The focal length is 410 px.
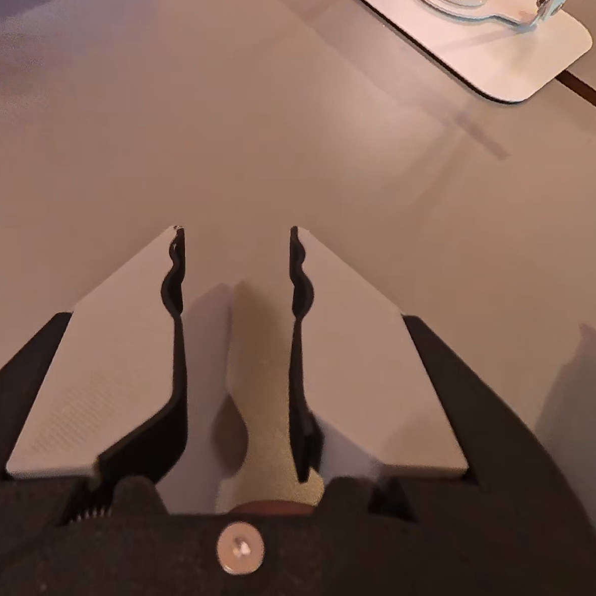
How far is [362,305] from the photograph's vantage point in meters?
0.101

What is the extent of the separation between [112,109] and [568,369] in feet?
0.915

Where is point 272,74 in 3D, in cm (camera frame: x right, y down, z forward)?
(-1.8, -14.8, 25.6)

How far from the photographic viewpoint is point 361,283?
0.108m

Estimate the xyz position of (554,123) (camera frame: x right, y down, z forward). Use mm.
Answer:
(181, -129, 317)

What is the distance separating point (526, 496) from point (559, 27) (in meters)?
0.440

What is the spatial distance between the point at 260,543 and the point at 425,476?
0.028 m

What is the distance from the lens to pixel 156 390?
73 millimetres

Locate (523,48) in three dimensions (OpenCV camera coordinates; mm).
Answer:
(176, -202, 341)

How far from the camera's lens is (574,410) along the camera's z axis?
223 millimetres

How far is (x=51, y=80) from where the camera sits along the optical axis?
0.205 metres

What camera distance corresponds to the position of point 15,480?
5.7 cm

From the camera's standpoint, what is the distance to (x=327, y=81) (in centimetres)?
26.8

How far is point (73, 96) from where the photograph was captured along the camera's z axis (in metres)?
0.205

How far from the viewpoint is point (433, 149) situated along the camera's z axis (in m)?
0.270
